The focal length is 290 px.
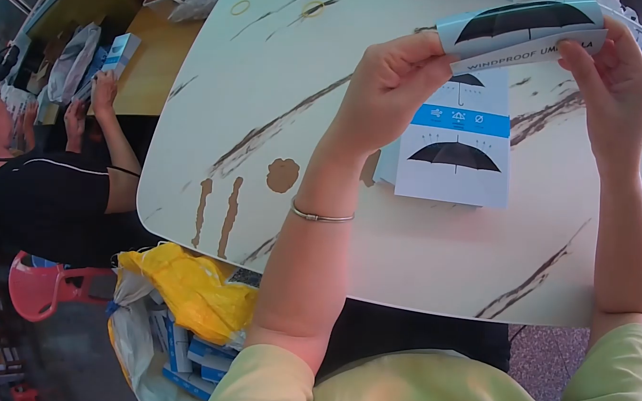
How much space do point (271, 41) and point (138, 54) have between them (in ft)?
2.348

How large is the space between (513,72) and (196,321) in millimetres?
494

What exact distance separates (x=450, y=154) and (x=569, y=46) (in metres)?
0.175

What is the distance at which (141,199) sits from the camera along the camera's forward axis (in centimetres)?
40.2

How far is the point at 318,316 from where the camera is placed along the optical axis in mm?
269

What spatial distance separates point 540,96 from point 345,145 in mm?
291

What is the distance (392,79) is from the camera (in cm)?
18.0

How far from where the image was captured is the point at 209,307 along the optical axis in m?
0.299

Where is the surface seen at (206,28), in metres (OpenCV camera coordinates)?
(-0.218, -0.306, 0.434)

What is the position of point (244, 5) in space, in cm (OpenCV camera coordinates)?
(-14.8, -34.3, 42.3)

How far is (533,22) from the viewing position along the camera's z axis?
0.394 ft

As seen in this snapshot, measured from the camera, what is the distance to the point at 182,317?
27.5 cm

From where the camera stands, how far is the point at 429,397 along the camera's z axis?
0.204m

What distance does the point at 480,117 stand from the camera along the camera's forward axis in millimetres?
274

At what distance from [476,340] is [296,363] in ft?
0.945

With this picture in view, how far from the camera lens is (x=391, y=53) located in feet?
0.553

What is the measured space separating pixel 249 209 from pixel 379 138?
0.209 m

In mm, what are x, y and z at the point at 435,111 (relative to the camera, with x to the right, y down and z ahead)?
(122, -97, 289)
